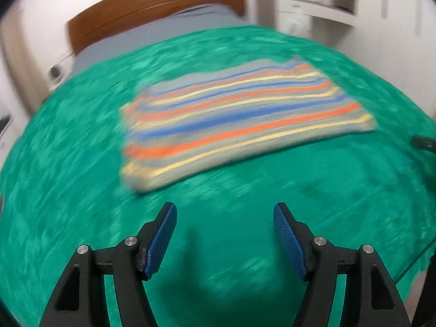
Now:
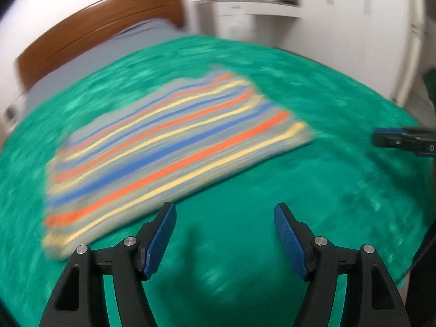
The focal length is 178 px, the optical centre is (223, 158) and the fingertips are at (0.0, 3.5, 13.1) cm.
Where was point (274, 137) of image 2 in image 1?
[349, 119]
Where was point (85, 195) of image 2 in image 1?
[180, 134]
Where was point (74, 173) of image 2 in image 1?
[164, 115]
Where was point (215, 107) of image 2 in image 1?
[303, 88]
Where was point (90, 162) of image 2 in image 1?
[183, 109]
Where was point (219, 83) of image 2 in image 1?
[301, 70]
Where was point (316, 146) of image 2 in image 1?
[376, 135]
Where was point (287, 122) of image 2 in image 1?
[360, 112]
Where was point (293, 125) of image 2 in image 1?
[364, 115]
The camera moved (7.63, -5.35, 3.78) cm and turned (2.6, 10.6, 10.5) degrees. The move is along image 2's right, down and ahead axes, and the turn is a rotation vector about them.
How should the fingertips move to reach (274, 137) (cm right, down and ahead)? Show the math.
Match in image 1: (349, 119)
Lens distortion: too large to triangulate
Estimated depth ≈ 21.4 cm
Right of the camera ≈ 6.3 cm
Down from the camera ≈ -2.7 cm
Offset = (right, down, depth) − fingertips = (6.3, -2.7, 21.4) − (0.0, 3.5, 13.1) = (6.3, -6.2, 8.3) cm
Would closing now pinch that exact spot? no
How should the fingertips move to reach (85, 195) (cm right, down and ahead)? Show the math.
Match in image 1: (180, 134)
Lens distortion: too large to triangulate
Estimated depth ≈ 17.2 cm
Right of the camera ≈ -17.6 cm
Down from the camera ≈ 4.7 cm
Offset = (right, down, depth) − fingertips = (-17.6, 4.7, 17.2) − (0.0, 3.5, 13.1) = (-17.6, 1.2, 4.1) cm
Would closing now pinch that exact spot? no
